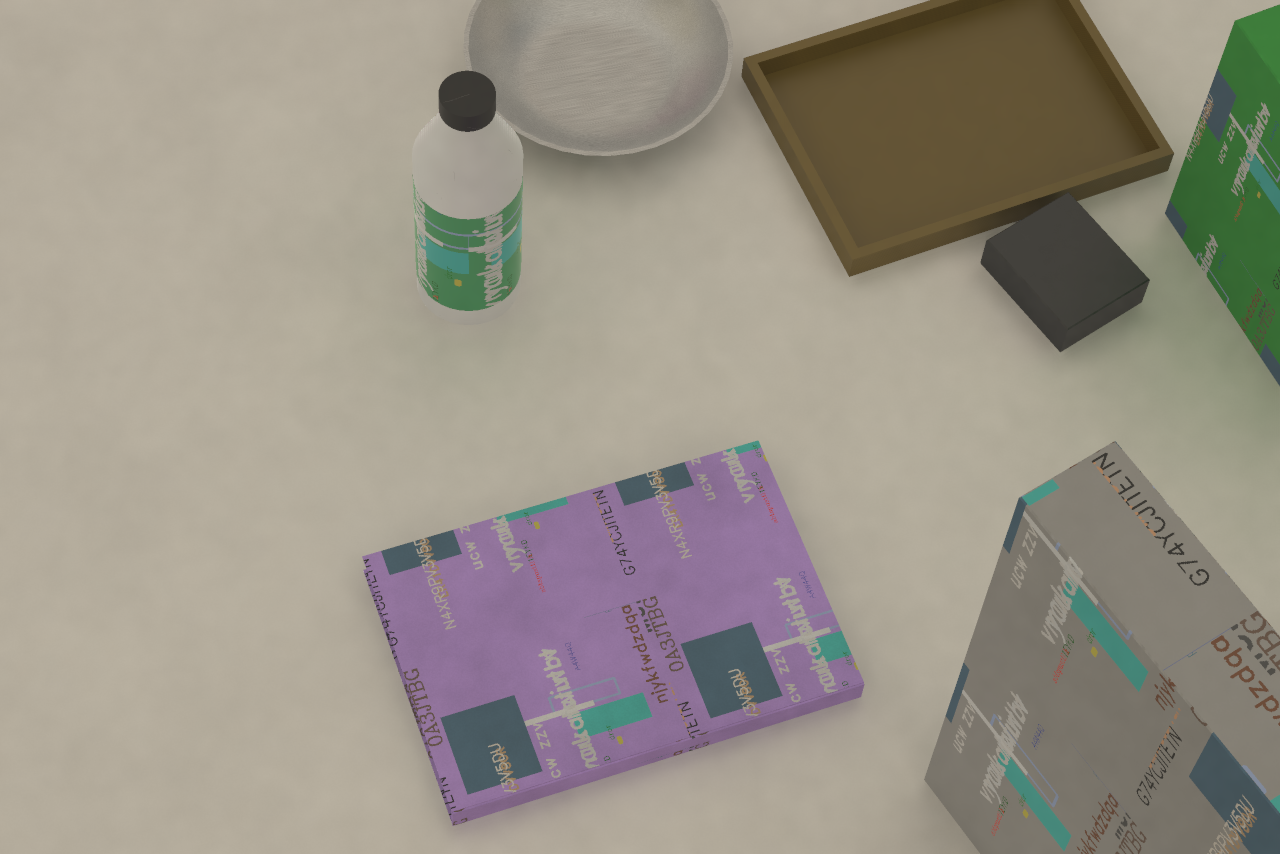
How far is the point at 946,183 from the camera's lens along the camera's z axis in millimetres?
1686

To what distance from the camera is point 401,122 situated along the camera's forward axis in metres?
1.69

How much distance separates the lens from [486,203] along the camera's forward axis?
1.52 meters

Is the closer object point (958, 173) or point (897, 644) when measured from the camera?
point (897, 644)

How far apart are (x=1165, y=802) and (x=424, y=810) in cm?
41.0

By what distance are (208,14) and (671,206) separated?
12.18 inches

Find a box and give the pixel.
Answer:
[1064,271]

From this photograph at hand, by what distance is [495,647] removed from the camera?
150.4cm

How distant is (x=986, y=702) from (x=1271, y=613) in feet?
0.84

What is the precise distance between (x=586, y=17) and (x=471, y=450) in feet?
1.01

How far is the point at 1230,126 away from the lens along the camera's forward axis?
5.164ft

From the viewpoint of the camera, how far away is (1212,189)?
5.313 feet

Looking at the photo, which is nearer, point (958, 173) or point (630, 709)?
point (630, 709)

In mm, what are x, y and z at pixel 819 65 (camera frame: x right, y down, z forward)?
(109, -219, 1726)

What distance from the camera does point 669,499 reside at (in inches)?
61.19

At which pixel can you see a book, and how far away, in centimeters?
[609, 630], 151.3 centimeters

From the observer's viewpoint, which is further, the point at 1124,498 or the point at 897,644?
the point at 897,644

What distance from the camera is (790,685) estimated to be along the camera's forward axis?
1501 millimetres

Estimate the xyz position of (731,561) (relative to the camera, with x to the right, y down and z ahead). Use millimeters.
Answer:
(49, 72, 1537)
